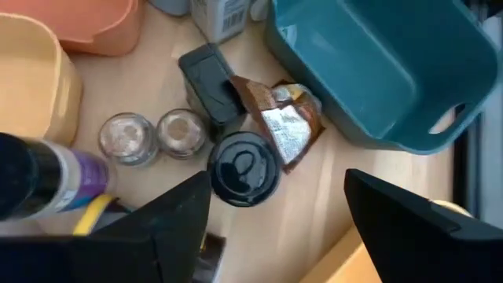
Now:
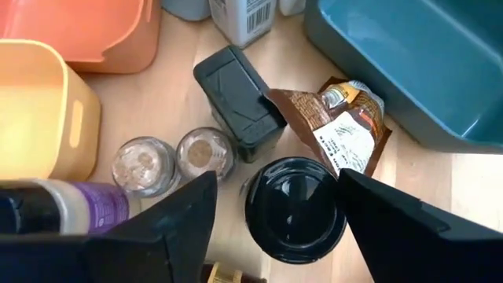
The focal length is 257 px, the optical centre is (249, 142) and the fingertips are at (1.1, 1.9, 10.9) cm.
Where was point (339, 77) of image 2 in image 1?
[288, 80]
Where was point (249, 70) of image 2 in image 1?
[224, 64]
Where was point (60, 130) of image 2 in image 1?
[52, 101]
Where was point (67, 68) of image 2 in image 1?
[59, 46]
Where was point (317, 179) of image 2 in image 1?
[260, 148]
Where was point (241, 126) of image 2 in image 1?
[215, 108]
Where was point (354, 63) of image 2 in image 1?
[300, 70]
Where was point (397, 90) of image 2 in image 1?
[332, 96]
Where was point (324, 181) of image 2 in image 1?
[265, 149]
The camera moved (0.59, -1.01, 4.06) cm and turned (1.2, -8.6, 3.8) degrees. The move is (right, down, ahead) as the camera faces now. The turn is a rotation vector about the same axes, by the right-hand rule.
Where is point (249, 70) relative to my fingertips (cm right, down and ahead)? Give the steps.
In image 1: (224, 64)
Lens distortion: small
Without the rotation = (224, 64) rotated by (-1.2, 8.6, -3.8) degrees = (258, 71)
Parallax in x = 258 - 249 = 9 px, too small to triangulate
Estimated depth ~ 14.5 cm
Right of the camera = (x - centre x) * depth / focal length = (249 - 249) * 14.5 / 257 = 0.0 cm
Down from the camera = (y - centre y) * depth / focal length = (70 - 142) * 14.5 / 257 = -4.1 cm
From the fingertips = (right, down, depth) - fingertips = (0.0, -4.1, 14.5) - (1.1, 1.9, 10.9) = (-1.1, -6.0, 3.6) cm
Would closing now pinch that exact spot? no
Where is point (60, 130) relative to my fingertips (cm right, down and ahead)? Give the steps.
In image 1: (52, 101)
Lens distortion: small
Without the rotation = (52, 101) rotated by (-1.2, 8.6, -3.8) degrees = (106, 121)
Parallax in x = 106 - 60 = 46 px
Pixels from centre = 106 - 249 = -143 px
Depth = (focal length * move right - pixels from centre * move ahead) / parallax = (257 * 0.59 - (-143) * 4.06) / 46 = (151.63 - (-580.58)) / 46 = 732.21 / 46 = 15.9 cm
Right of the camera ~ -11.9 cm
Down from the camera ~ -0.8 cm
From the fingertips = (right, down, depth) - fingertips = (-11.9, -0.8, 15.9) - (1.1, 1.9, 10.9) = (-13.0, -2.7, 5.0) cm
Would closing now pinch that exact spot? no
